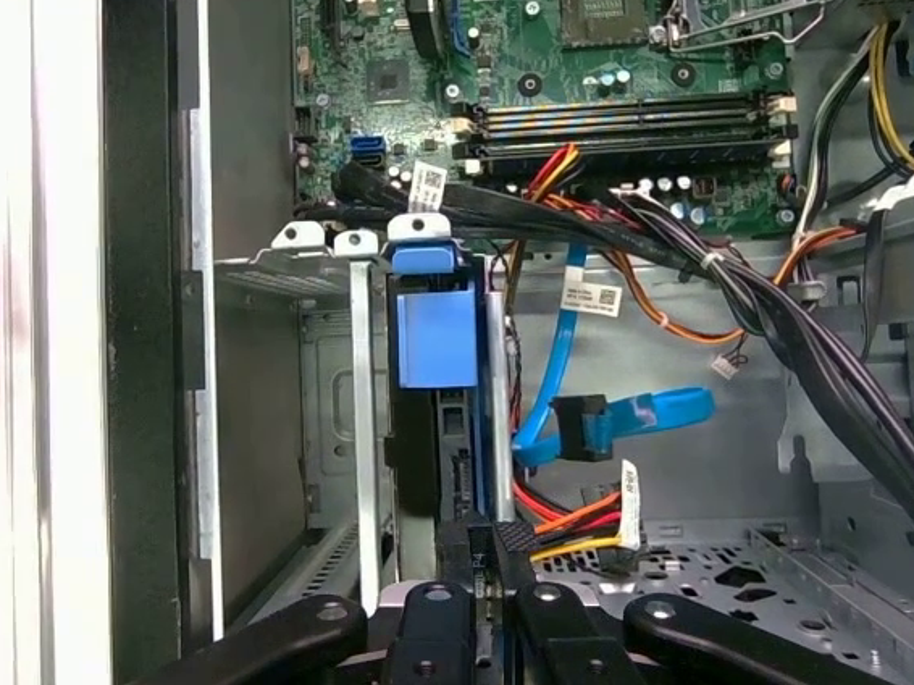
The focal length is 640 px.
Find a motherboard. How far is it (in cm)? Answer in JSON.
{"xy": [470, 44], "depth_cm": 32.1}
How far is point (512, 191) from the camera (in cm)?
30.6
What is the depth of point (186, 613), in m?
0.163
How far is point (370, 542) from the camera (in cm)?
17.8
